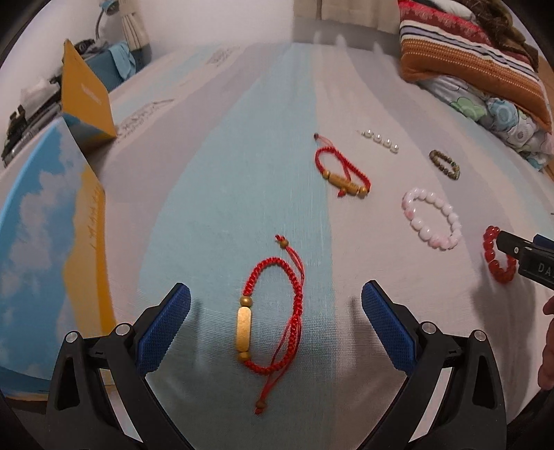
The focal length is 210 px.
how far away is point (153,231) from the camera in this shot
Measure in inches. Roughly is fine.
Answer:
7 in
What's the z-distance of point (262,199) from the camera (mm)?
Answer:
184 mm
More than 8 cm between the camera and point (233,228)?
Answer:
Yes
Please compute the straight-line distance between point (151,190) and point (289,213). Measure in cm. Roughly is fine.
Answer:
15 cm
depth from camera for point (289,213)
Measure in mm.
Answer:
174 mm
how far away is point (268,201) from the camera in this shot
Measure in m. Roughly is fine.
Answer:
0.18 m
